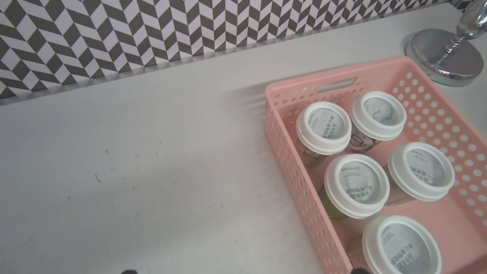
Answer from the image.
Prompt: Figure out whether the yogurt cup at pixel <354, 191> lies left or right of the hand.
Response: right

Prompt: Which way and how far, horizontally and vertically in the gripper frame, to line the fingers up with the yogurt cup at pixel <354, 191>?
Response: 14.2 cm to the right, 6.8 cm down

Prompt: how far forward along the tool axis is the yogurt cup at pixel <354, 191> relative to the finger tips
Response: about 14.6 cm

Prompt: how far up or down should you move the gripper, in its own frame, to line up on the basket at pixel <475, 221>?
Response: 13.4 cm down

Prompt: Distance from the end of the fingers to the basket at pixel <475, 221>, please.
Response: about 40.6 cm

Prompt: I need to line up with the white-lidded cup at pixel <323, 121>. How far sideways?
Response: 12.4 cm to the right

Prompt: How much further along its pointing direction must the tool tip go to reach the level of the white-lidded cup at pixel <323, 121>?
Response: about 22.0 cm

